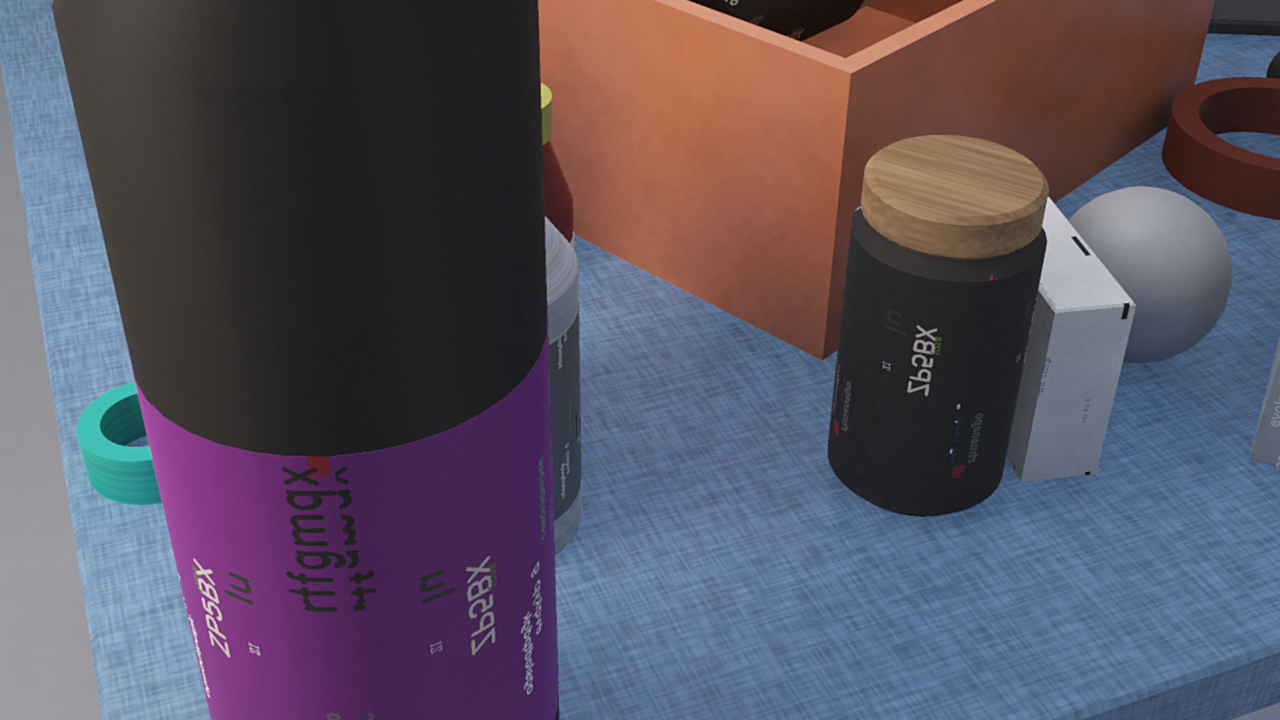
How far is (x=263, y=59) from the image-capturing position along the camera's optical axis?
0.808 ft

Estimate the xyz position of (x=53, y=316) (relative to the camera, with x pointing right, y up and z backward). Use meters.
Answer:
(-0.234, 0.017, -0.607)

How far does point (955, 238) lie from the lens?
44.7 centimetres

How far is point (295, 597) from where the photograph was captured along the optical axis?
31.4 centimetres

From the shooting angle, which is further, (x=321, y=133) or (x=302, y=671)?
(x=302, y=671)

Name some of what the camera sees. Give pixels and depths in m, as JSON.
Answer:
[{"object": "ball", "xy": [1160, 266], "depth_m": 0.544}]

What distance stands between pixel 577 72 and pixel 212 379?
1.169ft

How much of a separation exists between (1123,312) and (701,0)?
0.337 m

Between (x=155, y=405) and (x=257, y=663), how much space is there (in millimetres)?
64

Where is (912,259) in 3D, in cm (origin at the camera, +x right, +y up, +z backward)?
(8.2, 3.0, -45.7)

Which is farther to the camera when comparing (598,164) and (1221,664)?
(598,164)

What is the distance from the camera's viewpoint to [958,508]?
0.506 meters

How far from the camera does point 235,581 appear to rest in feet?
1.041

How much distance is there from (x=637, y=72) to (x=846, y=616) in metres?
0.234

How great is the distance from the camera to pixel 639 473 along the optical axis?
1.742ft

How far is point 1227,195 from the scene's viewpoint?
0.685 meters

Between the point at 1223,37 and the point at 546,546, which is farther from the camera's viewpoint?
the point at 1223,37

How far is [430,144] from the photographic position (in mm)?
263
